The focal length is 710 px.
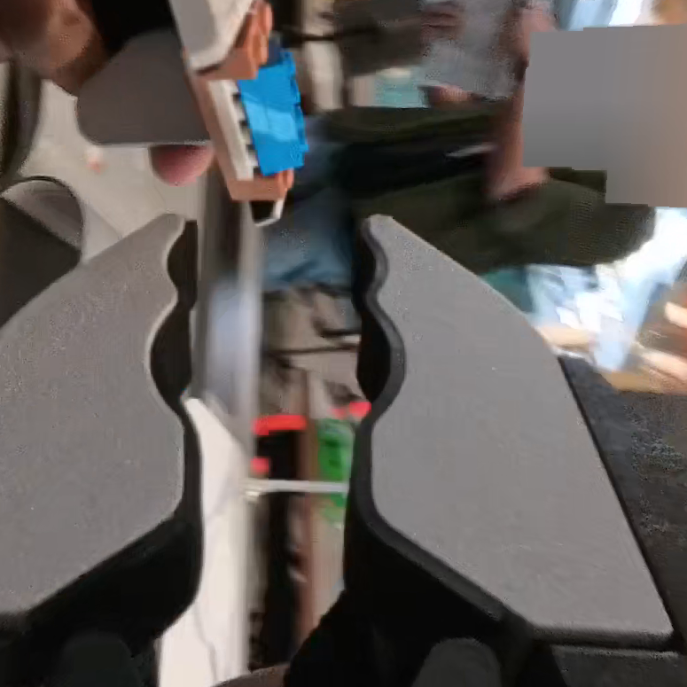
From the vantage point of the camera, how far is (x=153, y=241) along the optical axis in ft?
0.368

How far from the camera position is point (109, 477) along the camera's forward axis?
7.6 cm

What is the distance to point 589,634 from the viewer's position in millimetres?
68

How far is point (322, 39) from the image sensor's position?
81.07 inches

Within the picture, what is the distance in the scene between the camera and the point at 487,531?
7.6 cm

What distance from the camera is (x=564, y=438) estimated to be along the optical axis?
0.087 m

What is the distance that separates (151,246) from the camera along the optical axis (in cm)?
11.1

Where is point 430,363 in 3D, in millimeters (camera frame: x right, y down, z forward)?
(10, 2, 95)

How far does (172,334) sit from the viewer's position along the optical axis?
9.7 cm

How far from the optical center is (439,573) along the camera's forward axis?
7.1 cm
